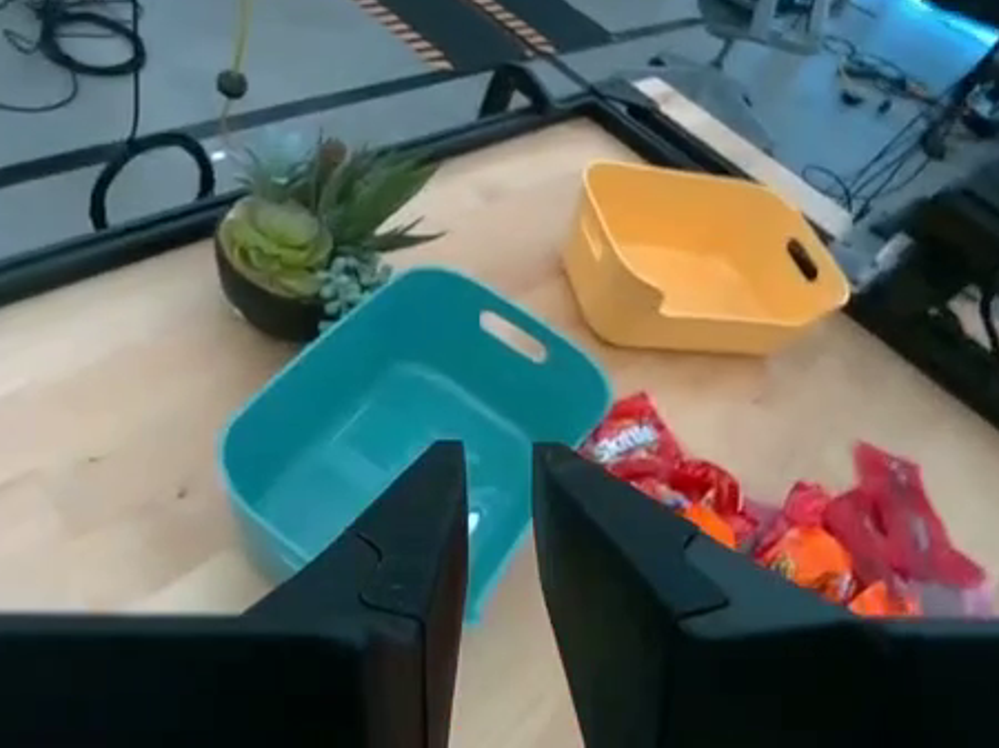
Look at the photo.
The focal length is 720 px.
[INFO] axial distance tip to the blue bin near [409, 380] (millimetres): 342
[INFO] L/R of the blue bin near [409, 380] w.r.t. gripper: left
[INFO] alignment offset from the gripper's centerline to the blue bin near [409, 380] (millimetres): left 26, down 122
